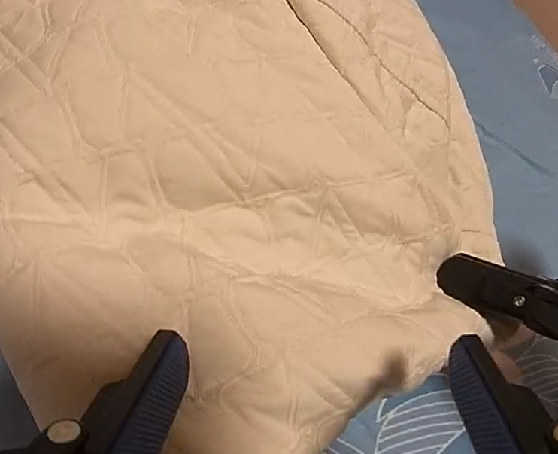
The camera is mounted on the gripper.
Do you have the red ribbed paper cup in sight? nope
Check whether the camera can see a cream quilted garment. yep
